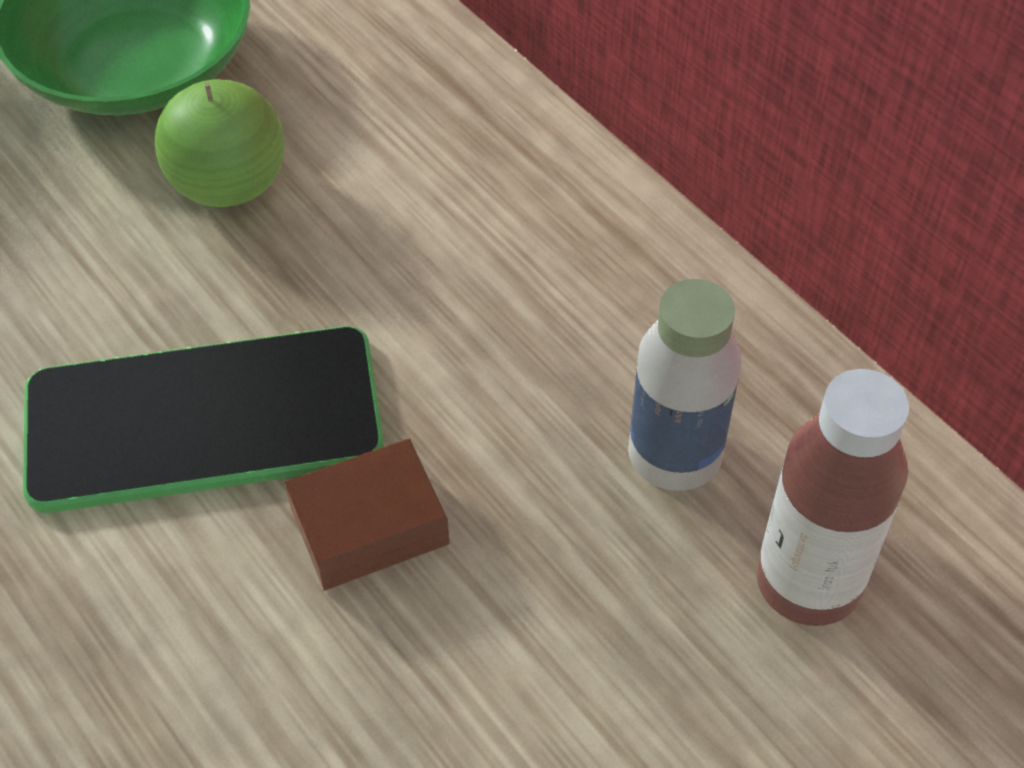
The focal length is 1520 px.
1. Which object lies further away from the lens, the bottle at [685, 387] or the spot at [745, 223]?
spot at [745, 223]
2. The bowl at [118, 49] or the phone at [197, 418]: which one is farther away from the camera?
bowl
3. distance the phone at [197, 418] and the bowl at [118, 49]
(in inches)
10.3
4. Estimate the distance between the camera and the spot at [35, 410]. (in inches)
27.4
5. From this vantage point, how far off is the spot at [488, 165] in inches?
31.3
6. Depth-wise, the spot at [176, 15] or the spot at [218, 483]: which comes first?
spot at [218, 483]
